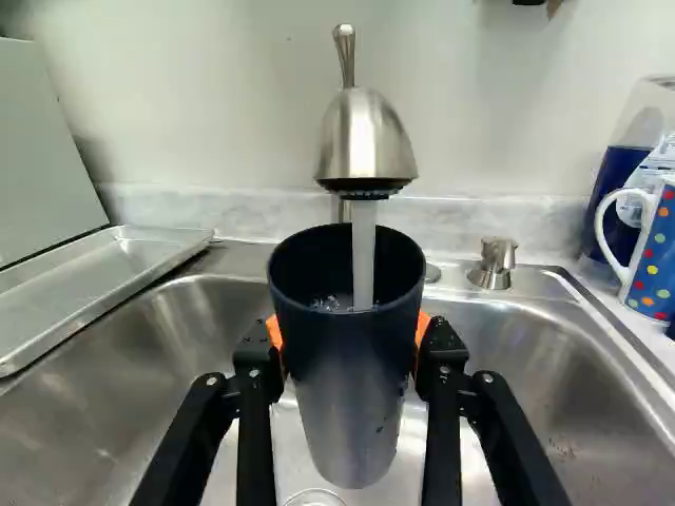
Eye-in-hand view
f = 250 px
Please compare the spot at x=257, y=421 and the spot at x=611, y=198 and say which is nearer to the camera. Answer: Pretty sure it's the spot at x=257, y=421.
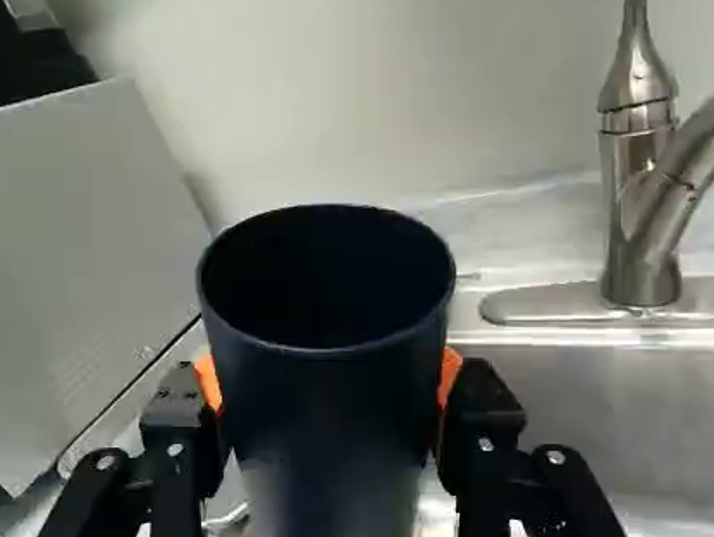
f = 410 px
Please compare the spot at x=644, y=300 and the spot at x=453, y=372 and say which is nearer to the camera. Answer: Pretty sure it's the spot at x=453, y=372.
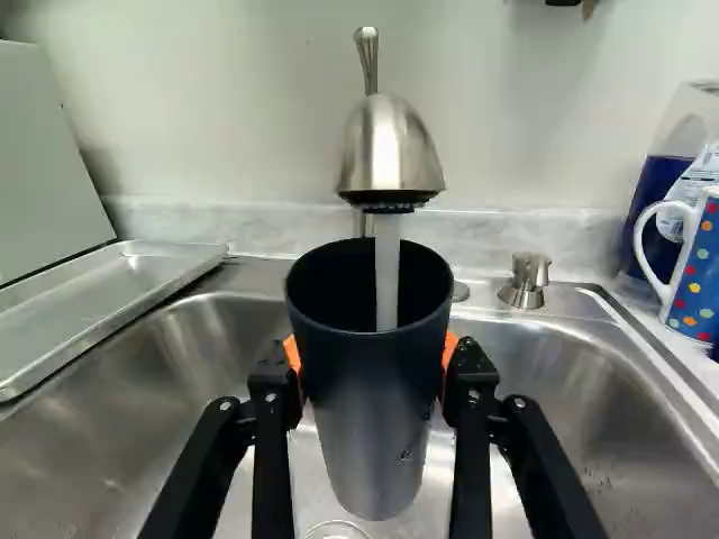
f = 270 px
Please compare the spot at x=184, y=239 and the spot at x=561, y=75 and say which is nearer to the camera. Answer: Pretty sure it's the spot at x=561, y=75.
